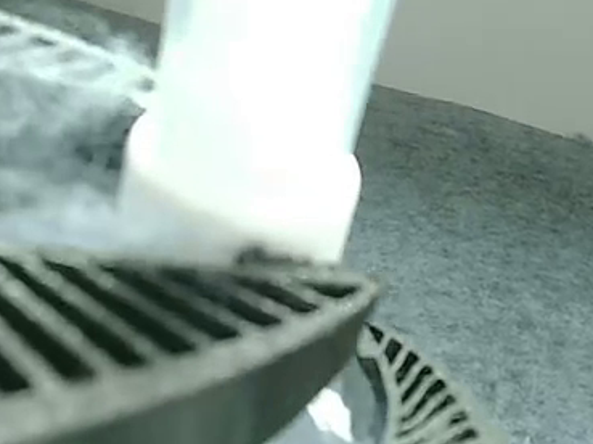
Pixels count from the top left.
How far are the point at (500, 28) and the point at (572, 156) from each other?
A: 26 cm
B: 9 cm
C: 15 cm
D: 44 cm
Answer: B
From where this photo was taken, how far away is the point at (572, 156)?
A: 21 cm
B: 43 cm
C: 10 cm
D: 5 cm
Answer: B
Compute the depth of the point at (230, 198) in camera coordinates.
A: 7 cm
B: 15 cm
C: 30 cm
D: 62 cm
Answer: A
